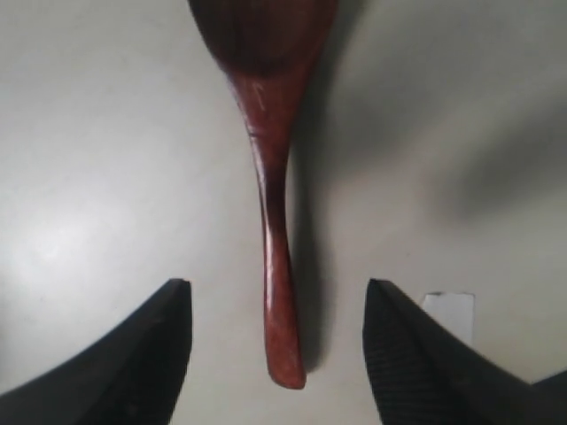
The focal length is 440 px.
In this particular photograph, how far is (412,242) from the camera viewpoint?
0.481 ft

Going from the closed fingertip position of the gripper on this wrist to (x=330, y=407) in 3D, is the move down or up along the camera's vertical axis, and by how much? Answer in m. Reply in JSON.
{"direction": "down", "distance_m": 0.062}

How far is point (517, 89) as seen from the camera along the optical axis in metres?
0.118

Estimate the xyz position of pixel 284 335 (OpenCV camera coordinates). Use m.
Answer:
(0.001, 0.051, 0.157)

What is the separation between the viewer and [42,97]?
5.67 inches

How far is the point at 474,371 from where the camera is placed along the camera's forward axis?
2.95 inches

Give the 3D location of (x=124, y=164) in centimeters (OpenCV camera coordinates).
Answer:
(-5.4, -1.0, 15.1)

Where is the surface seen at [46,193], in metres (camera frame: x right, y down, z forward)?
(-0.087, 0.000, 0.162)

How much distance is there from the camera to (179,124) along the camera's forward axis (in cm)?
14.0

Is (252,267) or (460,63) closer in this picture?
(460,63)

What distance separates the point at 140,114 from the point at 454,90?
3.73 inches

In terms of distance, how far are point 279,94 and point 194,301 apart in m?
0.098

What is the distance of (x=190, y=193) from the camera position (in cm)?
15.2

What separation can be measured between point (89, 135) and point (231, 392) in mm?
128

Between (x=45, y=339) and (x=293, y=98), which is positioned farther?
(x=45, y=339)

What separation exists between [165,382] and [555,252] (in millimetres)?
122

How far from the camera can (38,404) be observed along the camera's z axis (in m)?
0.063

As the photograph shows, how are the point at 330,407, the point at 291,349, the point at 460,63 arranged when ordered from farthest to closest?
the point at 330,407
the point at 291,349
the point at 460,63

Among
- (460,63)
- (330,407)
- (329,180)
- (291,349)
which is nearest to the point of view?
(460,63)

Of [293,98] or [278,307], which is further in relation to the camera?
[278,307]

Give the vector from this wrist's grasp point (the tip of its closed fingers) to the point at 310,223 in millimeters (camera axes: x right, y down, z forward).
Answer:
(10, -22, 29)

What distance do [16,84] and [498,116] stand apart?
14.9 cm

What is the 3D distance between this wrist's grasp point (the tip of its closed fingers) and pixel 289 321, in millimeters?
37

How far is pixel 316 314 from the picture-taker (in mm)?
169

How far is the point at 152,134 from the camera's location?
0.143 metres

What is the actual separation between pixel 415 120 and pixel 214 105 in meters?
0.060

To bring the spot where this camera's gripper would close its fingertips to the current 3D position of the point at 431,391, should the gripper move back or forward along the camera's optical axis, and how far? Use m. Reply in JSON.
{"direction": "back", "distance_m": 0.046}
